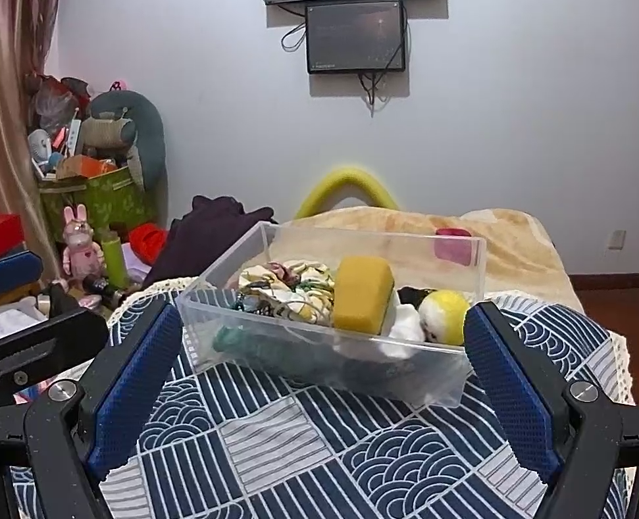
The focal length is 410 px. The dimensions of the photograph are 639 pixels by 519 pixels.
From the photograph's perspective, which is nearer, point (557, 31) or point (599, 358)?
point (599, 358)

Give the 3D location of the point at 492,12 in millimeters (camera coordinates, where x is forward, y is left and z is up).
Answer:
(1296, -699, 958)

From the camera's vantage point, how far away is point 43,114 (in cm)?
168.1

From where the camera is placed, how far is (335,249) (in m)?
0.455

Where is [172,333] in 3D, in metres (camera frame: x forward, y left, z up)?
(0.110, 0.041, -0.022)

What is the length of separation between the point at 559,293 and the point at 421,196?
1.029 metres

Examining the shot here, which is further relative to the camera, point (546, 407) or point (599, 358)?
point (599, 358)

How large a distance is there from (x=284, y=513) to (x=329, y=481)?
41mm

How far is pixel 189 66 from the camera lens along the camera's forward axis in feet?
5.500

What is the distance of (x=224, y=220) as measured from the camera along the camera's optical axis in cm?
104.6

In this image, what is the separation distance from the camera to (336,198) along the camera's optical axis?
1769 mm

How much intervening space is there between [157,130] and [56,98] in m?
0.629

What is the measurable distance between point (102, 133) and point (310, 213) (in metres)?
1.086

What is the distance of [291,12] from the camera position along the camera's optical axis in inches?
58.32

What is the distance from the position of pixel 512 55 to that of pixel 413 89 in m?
0.448

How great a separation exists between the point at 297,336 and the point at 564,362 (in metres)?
0.231

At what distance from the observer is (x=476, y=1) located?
129.3 cm

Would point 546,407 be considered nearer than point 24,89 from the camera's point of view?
Yes

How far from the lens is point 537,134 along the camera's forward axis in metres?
1.461

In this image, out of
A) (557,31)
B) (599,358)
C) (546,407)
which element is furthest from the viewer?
(557,31)

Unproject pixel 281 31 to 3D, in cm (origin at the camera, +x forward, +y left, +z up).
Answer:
(152.7, 16.5, 95.9)

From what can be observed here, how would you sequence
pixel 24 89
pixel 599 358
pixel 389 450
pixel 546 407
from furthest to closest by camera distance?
1. pixel 24 89
2. pixel 599 358
3. pixel 389 450
4. pixel 546 407

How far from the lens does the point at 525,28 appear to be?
128.8cm
